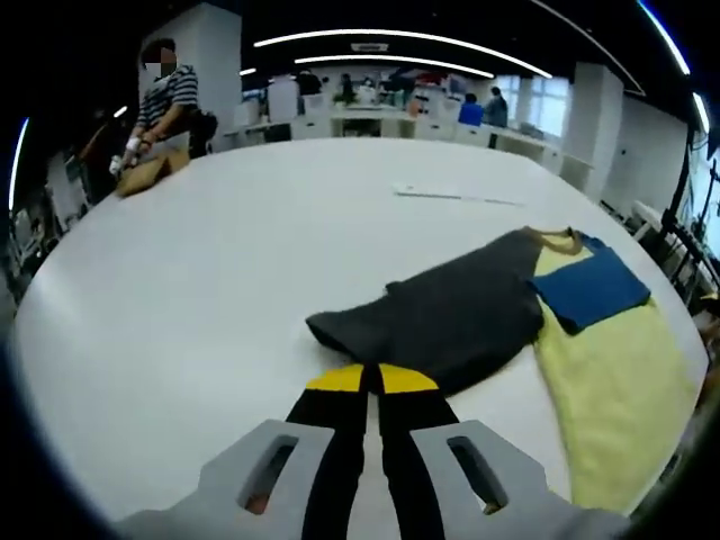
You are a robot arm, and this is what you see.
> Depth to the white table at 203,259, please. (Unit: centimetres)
26.7 centimetres
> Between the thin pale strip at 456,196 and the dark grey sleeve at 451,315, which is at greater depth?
the thin pale strip
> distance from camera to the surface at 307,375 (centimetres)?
16.2 centimetres
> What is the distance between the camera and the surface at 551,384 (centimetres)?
13.8 centimetres
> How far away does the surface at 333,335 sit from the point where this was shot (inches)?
6.2 inches
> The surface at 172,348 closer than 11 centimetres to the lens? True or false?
false
